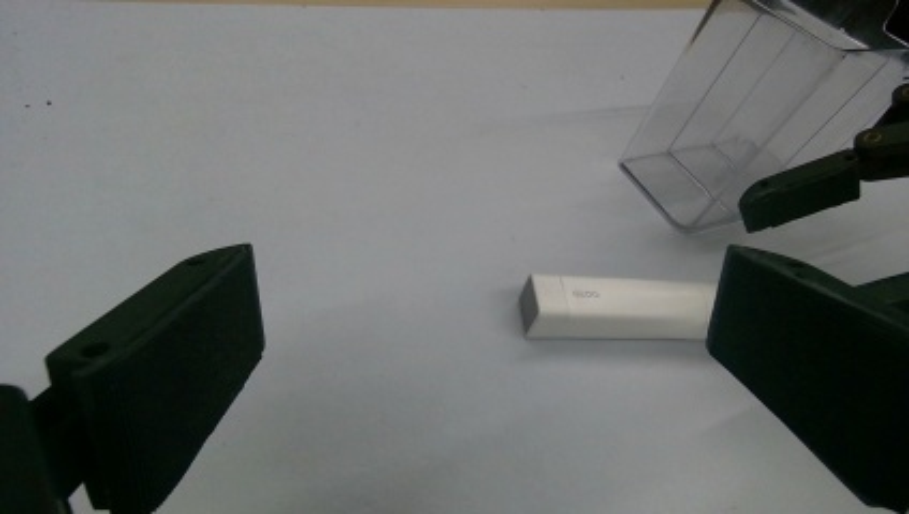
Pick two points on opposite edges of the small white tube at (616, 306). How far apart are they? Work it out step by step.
Actual span ≈ 2.3 cm
Endpoints: (616, 336), (617, 278)
Span in the image = sqrt((617 - 616)^2 + (336 - 278)^2) = 58 px
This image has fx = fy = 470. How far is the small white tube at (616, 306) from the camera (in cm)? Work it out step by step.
Distance = focal length * actual span / span in the image = 470 * 2.3 / 58 = 18.6 cm
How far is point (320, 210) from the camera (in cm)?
20.7
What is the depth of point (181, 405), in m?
0.068
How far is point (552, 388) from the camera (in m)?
0.174
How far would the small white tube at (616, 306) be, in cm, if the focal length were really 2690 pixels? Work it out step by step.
Distance = focal length * actual span / span in the image = 2690 * 2.3 / 58 = 106.7 cm
